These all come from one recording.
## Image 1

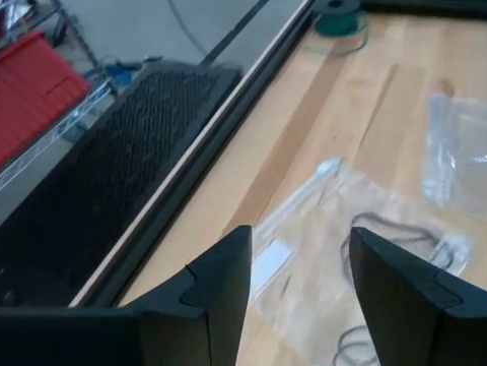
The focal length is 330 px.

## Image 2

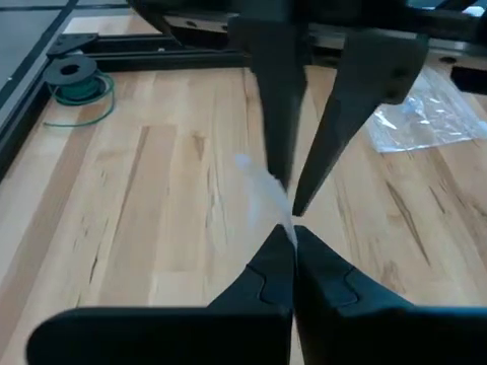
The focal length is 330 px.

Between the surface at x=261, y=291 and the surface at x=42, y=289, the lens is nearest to the surface at x=261, y=291.
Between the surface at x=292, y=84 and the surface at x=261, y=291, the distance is 9.7 centimetres.
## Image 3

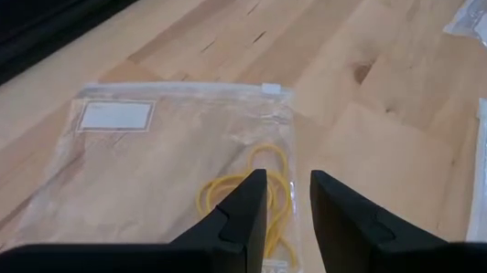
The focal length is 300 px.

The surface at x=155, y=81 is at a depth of 23.8 centimetres.
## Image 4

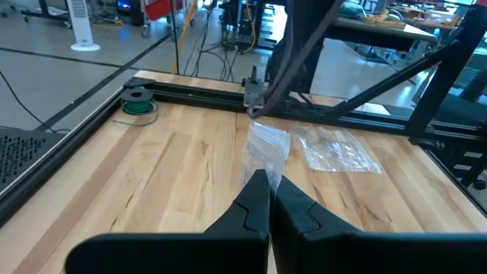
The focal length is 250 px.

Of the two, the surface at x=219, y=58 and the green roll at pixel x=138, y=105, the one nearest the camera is the green roll at pixel x=138, y=105.
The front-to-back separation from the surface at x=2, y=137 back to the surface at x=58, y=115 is 120.9 centimetres.
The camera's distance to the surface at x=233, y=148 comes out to 50.6 centimetres.
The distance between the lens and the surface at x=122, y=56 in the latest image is 309.9 centimetres.
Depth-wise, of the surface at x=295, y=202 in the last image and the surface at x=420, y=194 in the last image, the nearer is the surface at x=295, y=202 in the last image.
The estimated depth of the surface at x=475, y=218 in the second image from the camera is 30.9 centimetres.
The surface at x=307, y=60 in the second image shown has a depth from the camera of 14.0 centimetres.
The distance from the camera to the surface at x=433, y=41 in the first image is 42.1 centimetres.
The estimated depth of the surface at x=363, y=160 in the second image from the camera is 36.5 centimetres.
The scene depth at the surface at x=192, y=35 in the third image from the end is 18.9 centimetres.
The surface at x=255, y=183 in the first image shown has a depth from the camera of 33.7 centimetres.
